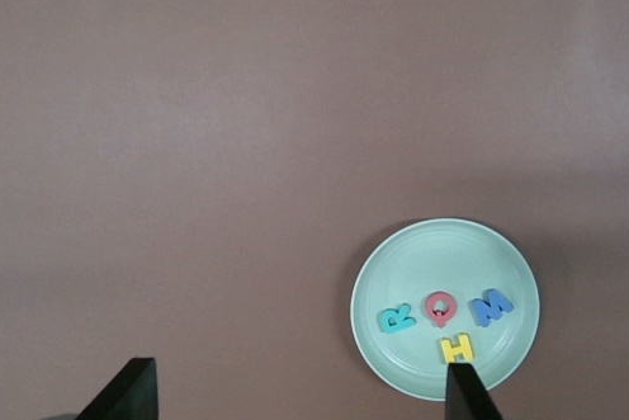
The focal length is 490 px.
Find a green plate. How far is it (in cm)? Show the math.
Location: (447, 287)
Opposite edges: (352, 330), (535, 286)
Apparent span = √((535 − 352)² + (330 − 286)²) = 188 px
True span ≈ 19.8 cm
Depth = focal length × true span ÷ apparent span = 490 × 19.8 ÷ 188 = 51.6 cm
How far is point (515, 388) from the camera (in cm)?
55.2
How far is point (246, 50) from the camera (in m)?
0.520
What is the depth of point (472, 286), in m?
0.536
